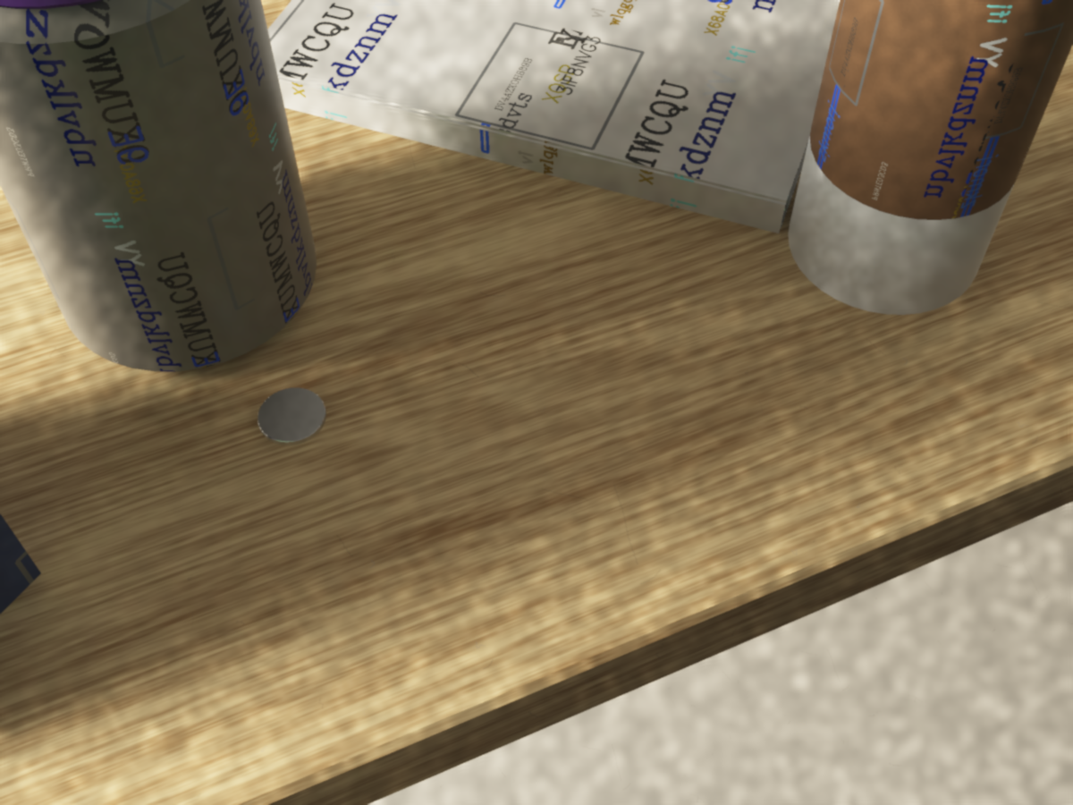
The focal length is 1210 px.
- measured depth of the coin seen at (291, 416): 34.3 cm.
- estimated depth of the spot at (140, 15): 26.1 cm.
- camera-to-spot at (328, 655) distance: 30.1 cm.
